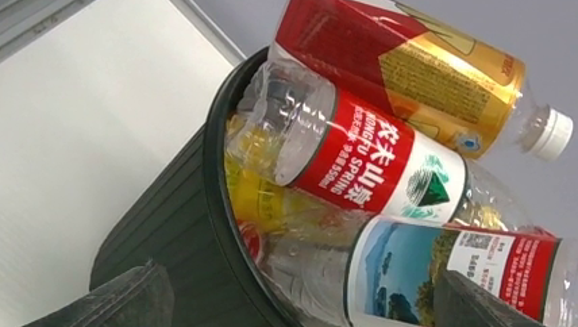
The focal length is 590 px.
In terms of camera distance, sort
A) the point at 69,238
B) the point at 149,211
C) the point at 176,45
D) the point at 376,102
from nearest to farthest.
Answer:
the point at 376,102, the point at 149,211, the point at 69,238, the point at 176,45

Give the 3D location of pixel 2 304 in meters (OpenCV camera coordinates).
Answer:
(-0.232, 0.115, 0.476)

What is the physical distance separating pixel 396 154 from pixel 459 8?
0.372 meters

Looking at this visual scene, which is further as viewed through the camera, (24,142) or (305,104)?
(24,142)

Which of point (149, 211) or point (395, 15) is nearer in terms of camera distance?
point (395, 15)

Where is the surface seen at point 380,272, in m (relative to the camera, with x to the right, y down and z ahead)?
(0.044, 0.053, 0.278)

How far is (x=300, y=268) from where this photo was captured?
0.310 metres

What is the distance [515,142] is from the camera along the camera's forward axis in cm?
36.0

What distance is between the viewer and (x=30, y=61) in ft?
1.919

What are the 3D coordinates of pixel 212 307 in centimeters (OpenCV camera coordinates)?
(-4.6, 8.9, 35.7)

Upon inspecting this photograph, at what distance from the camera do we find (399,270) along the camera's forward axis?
0.272 m

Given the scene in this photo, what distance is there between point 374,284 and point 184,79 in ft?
1.538

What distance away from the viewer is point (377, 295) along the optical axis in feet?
0.909

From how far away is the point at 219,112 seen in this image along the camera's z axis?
34.3 centimetres

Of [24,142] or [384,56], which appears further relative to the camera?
[24,142]

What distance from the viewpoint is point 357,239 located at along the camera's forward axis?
0.964 feet

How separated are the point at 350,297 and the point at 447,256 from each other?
5.5 cm

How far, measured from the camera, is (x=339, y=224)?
12.13 inches

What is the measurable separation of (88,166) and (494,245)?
43.1 cm

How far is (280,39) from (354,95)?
2.12 inches

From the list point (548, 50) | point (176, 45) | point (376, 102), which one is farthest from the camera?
point (176, 45)

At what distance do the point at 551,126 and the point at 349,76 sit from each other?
0.128m

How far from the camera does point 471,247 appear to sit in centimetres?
25.5
